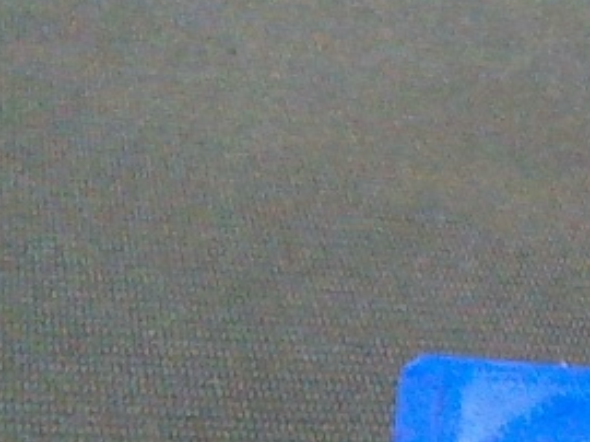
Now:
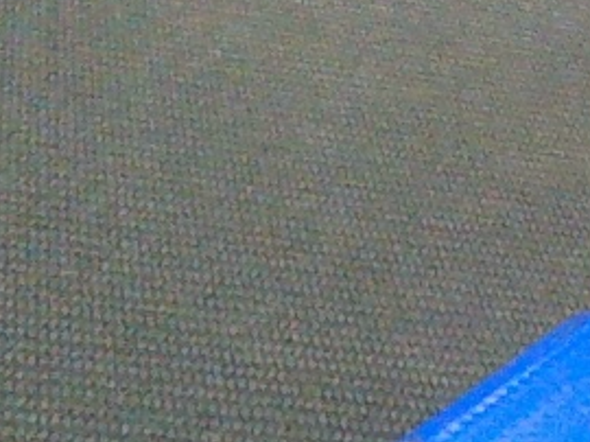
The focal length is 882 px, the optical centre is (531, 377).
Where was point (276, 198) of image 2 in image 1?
[187, 232]
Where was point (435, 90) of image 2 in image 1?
[318, 137]
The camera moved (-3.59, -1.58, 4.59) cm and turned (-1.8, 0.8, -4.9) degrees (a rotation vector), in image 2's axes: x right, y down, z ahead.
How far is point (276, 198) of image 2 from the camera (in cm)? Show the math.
Match in image 1: (187, 232)
Lens distortion: small
Corrected for the turn = (187, 232) rotated by (1.8, -0.8, 4.9) degrees = (186, 173)
Disparity in x = 186 − 276 = -90 px
Pixels from centre = 186 − 531 = -345 px
Depth = (focal length × move right − pixels from centre × move ahead) / disparity = (882 × (-3.59) − (-345) × 4.59) / (-90) = (-3166.38 − (-1583.55)) / (-90) = -1582.83 / (-90) = 17.6 cm
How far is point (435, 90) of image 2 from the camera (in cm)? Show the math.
Match in image 1: (318, 137)
Lens distortion: small
Corrected for the turn = (318, 137) rotated by (1.8, -0.8, 4.9) degrees = (326, 88)
Disparity in x = 326 − 435 = -109 px
Pixels from centre = 326 − 531 = -205 px
Depth = (focal length × move right − pixels from centre × move ahead) / disparity = (882 × (-3.59) − (-205) × 4.59) / (-109) = (-3166.38 − (-940.95)) / (-109) = -2225.43 / (-109) = 20.4 cm
